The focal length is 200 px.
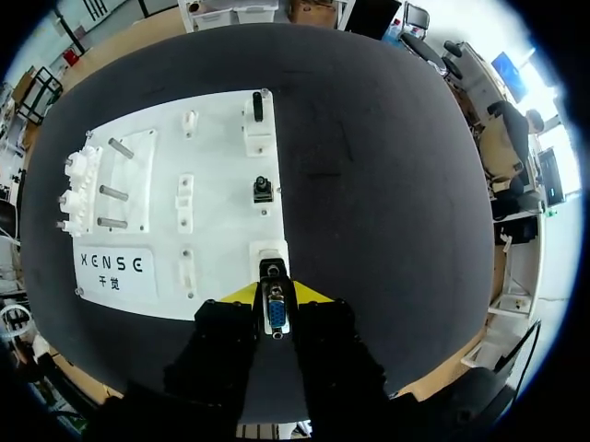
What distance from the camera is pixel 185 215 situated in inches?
6.71

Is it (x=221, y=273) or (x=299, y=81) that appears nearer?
(x=221, y=273)

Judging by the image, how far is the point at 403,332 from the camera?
189 millimetres

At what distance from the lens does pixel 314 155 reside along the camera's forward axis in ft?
0.667

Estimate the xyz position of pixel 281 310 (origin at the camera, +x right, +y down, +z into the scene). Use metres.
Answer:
(-0.001, 0.050, 0.093)

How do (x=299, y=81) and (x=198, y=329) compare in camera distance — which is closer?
(x=198, y=329)

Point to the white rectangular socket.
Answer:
[267,250]

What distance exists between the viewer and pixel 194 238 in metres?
0.172

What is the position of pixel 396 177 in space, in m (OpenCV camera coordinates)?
(0.141, -0.048, 0.212)

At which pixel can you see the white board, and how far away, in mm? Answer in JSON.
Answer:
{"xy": [226, 230], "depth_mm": 176}

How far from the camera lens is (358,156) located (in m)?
0.209

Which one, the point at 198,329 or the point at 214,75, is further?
the point at 214,75

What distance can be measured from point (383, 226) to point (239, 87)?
24.7 cm

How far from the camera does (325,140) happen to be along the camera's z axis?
207 mm

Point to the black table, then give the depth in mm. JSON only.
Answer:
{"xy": [369, 184], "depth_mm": 206}

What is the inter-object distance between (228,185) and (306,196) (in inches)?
3.08

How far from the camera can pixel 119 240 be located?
15.9 centimetres

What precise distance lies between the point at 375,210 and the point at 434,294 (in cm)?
16.3

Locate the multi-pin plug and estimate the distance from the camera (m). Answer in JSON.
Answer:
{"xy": [275, 318], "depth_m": 0.092}

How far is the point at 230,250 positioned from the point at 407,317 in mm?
236

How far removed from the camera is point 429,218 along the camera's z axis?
0.694 ft
